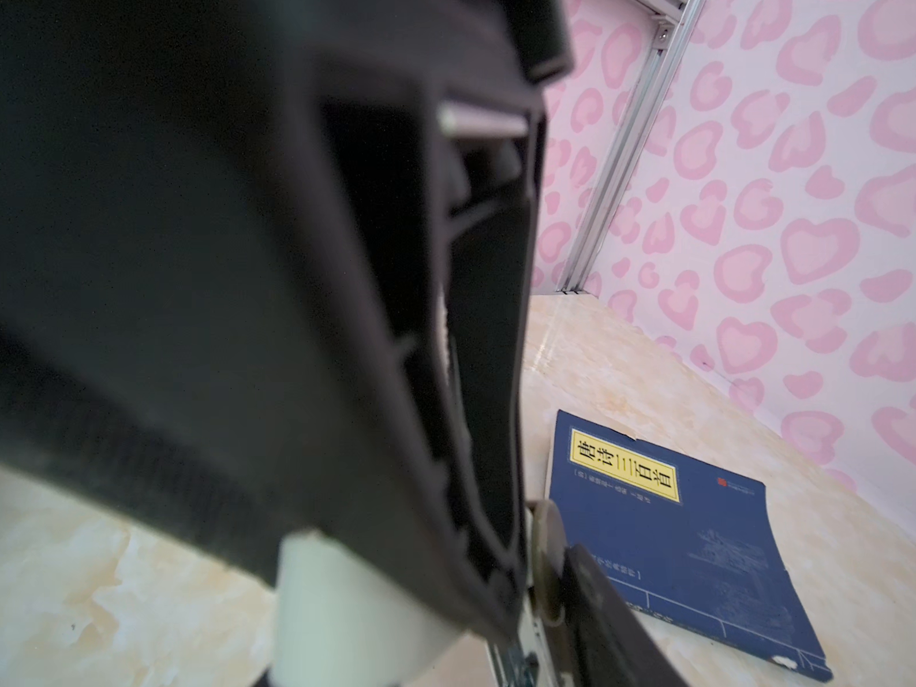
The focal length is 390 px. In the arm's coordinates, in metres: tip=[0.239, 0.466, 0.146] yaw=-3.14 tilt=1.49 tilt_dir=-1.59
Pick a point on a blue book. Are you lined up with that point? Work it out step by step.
Blue book: pixel (666, 517)
Going straight down, the gripper lands at: (460, 563)
Error right in the picture ≈ 0.191 m
Error up in the picture ≈ 0.131 m
Picture right, in the arm's axes = (cos(yaw), sin(yaw)) = (cos(-3.14), sin(-3.14)) = (-1.000, -0.002)
Picture up, in the arm's axes = (-sin(yaw), cos(yaw)) = (0.002, -1.000)
Move = error right * picture right + error up * picture up = 0.191 * (-1.000, -0.002) + 0.131 * (0.002, -1.000) = (-0.191, -0.131) m
New position = tip + move = (0.239, 0.466) + (-0.191, -0.131) = (0.048, 0.335) m
Length of the move = sqrt((-0.191)^2 + (-0.131)^2) = 0.232 m
Lined up (within 0.02 m)? 0.232 >= 0.02, so no
